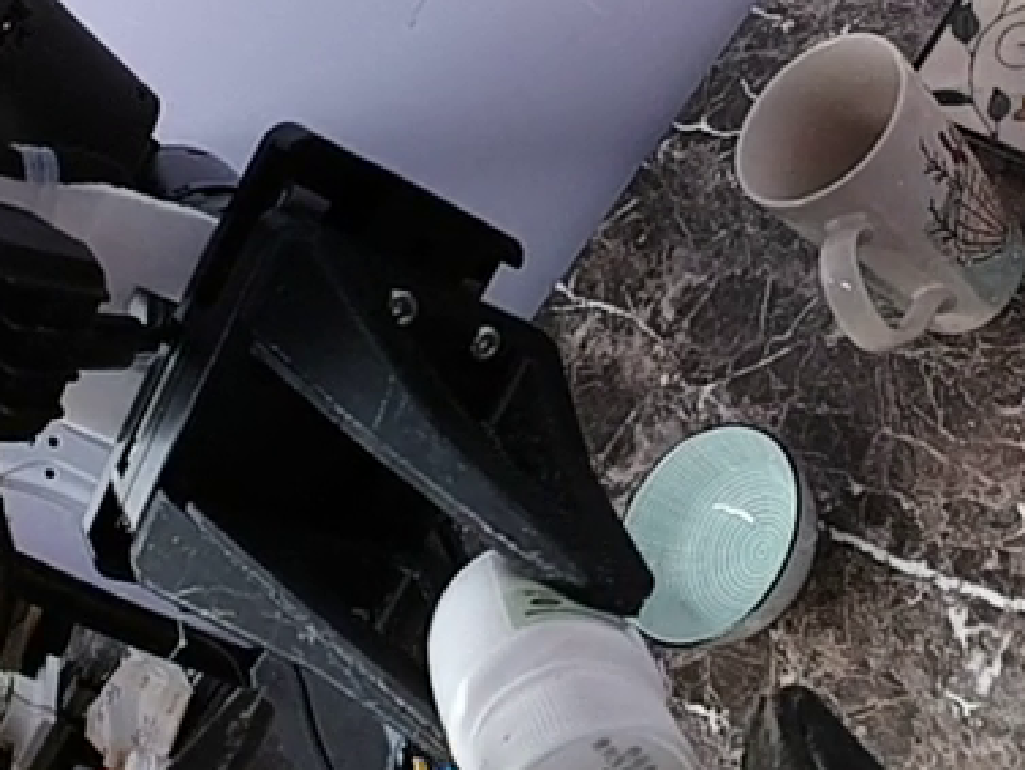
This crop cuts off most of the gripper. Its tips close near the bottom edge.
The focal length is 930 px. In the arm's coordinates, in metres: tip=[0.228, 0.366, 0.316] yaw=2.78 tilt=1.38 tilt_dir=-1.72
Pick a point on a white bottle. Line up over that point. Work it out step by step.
White bottle: pixel (572, 749)
Where the gripper would land: (526, 738)
Gap right in the picture ≈ 0.005 m
Gap up in the picture ≈ -0.002 m
Picture right, in the arm's axes = (cos(yaw), sin(yaw)) = (cos(2.78), sin(2.78)) = (-0.935, 0.354)
Picture up, in the arm's axes = (-sin(yaw), cos(yaw)) = (-0.354, -0.935)
Move = gap right × picture right + gap up × picture up = 0.005 × (-0.935, 0.354) + (-0.002) × (-0.354, -0.935) = (-0.004, 0.004) m
Target = tip + move = (0.228, 0.366) + (-0.004, 0.004) = (0.224, 0.370) m
Distance to move = √((-0.004)² + 0.004²) = 0.006 m
Lined up before the move (within 0.02 m)? 0.006 < 0.02, so yes
